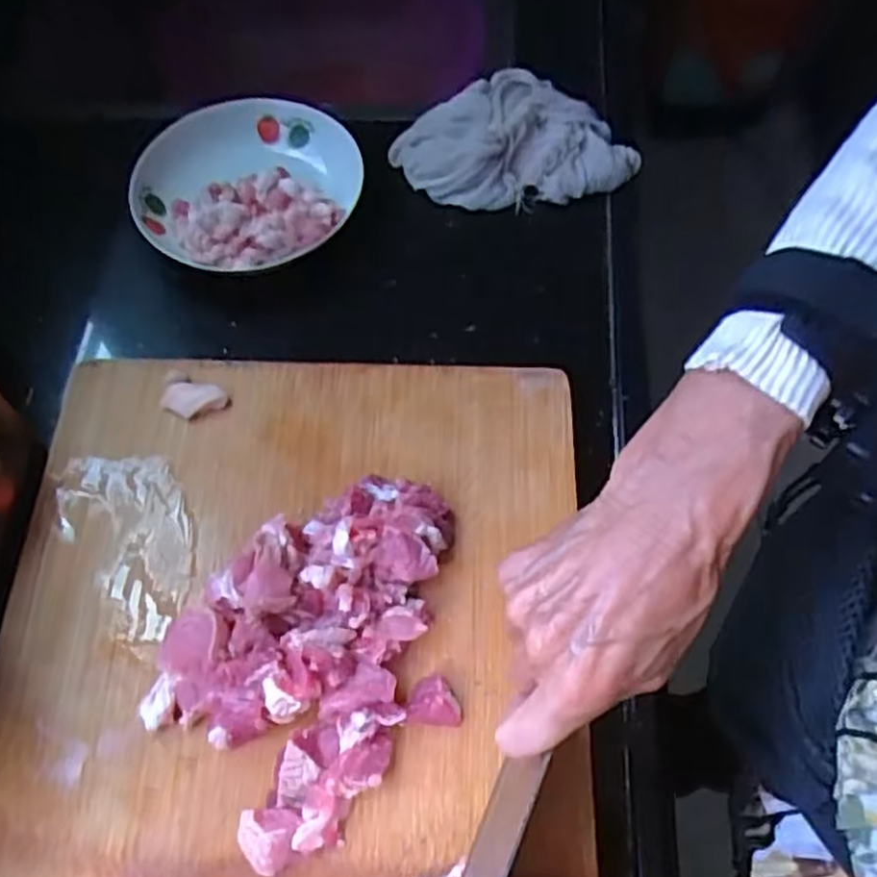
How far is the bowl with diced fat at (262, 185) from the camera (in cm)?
56.3
